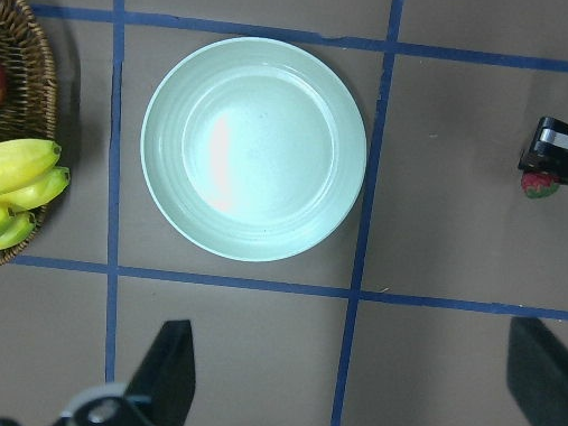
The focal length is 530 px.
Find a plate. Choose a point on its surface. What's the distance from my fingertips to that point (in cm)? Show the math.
Where the fingertips would meet: at (350, 328), depth: about 15.9 cm
Plate: at (252, 149), depth: about 47.2 cm
Forward = object depth - fingertip depth = 47.2 - 15.9 = 31.3 cm
Right of the fingertips: about -6.5 cm
Down from the fingertips: about -8.5 cm
Straight-line distance = sqrt(forward^2 + right^2 + down^2) = sqrt(31.3^2 + (-6.5)^2 + (-8.5)^2) = 33.1 cm
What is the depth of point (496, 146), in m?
0.480
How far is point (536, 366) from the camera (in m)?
0.127
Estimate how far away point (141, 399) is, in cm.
10.9
